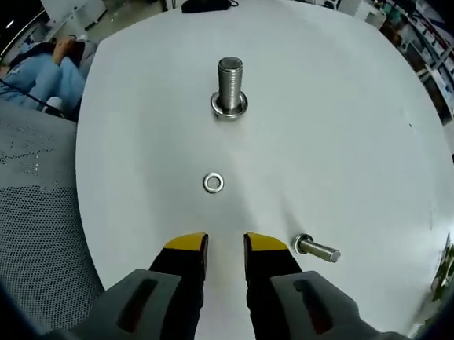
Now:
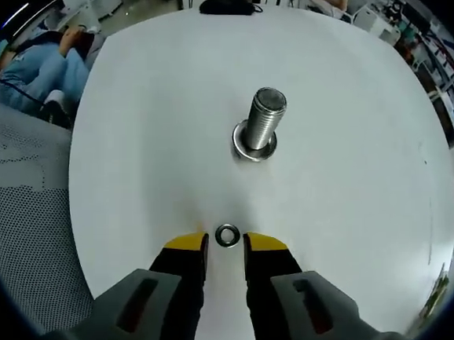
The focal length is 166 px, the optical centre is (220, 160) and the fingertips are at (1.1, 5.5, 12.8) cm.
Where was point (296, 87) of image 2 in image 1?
[274, 70]
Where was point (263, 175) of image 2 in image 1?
[240, 131]
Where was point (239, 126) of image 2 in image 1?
[215, 94]
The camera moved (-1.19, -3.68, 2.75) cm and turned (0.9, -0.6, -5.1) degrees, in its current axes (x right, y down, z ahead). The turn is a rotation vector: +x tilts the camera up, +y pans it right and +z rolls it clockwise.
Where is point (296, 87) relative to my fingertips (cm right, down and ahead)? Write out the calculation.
In image 1: (274, 70)
Lens distortion: too large to triangulate
Estimated depth ≈ 16.8 cm
Right of the camera ≈ 8.9 cm
Down from the camera ≈ -8.7 cm
From the fingertips = (right, down, depth) - fingertips = (8.9, -8.7, 16.8) - (1.1, 5.5, 12.8) = (7.8, -14.2, 4.0) cm
Between the fingers? no
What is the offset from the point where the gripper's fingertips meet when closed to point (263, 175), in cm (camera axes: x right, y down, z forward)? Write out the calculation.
In image 1: (240, 131)
Lens distortion: small
Corrected for the turn = (240, 131) rotated by (-0.9, 0.6, 5.1) degrees = (244, 136)
Parallax in y = 136 - 175 = -39 px
Pixels from centre = 136 - 160 = -24 px
Depth = (focal length × move down - pixels from centre × move ahead) / parallax = (166 × (-3.68) - (-24) × 2.75) / (-39) = (-610.88 - (-66)) / (-39) = -544.88 / (-39) = 14.0 cm
Right of the camera = (x - centre x) × depth / focal length = (263 - 220) × 14.0 / 166 = 3.6 cm
Down from the camera = (y - centre y) × depth / focal length = (175 - 160) × 14.0 / 166 = 1.3 cm
From the fingertips = (right, down, depth) - fingertips = (3.6, 1.3, 14.0) - (1.1, 5.5, 12.8) = (2.5, -4.2, 1.2) cm
Between the fingers? no
